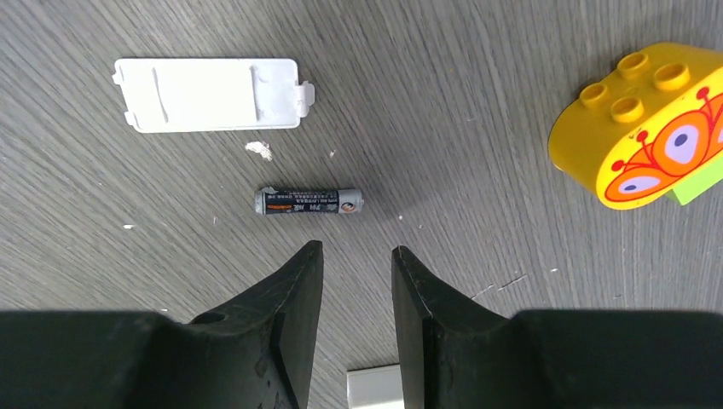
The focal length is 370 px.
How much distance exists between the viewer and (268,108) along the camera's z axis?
0.128 m

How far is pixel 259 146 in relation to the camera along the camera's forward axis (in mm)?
137

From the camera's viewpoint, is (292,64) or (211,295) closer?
(292,64)

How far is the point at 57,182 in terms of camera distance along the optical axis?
13.1cm

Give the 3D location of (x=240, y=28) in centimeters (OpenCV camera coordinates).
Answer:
(-3.8, -5.5, 11.4)

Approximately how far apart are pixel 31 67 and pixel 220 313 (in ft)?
0.337

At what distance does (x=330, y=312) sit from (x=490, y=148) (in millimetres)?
114

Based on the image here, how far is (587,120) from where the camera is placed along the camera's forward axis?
0.139m

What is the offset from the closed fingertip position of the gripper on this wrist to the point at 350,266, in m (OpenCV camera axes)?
(-0.003, 0.012, 0.029)

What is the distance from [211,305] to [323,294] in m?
0.054

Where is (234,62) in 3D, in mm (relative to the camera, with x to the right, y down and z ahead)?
(-42, -46, 118)

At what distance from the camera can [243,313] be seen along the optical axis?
0.073 meters

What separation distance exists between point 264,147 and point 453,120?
73 millimetres

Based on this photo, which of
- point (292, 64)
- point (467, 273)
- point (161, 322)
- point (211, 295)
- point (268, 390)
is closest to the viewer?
point (161, 322)

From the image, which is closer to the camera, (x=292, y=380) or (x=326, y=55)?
(x=292, y=380)

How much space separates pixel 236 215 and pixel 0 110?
8.0 cm

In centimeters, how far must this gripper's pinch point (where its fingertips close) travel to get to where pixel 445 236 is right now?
5.1

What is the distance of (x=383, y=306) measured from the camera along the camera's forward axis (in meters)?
0.198

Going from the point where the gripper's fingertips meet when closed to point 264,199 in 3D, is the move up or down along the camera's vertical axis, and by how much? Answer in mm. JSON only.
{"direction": "up", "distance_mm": 19}

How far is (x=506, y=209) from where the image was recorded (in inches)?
6.88

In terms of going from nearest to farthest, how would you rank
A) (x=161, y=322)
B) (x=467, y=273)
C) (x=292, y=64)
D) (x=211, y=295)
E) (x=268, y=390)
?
(x=161, y=322) < (x=268, y=390) < (x=292, y=64) < (x=211, y=295) < (x=467, y=273)

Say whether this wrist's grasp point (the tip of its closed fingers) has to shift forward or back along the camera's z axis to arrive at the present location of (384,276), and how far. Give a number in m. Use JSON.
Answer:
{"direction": "forward", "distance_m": 0.036}

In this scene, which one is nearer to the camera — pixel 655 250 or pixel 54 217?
pixel 54 217

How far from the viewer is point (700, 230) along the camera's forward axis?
0.209 m

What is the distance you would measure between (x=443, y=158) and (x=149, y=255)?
131 millimetres

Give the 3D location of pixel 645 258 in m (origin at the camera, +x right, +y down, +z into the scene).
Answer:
(0.166, 0.031, 0.215)

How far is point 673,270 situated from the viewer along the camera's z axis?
0.744ft
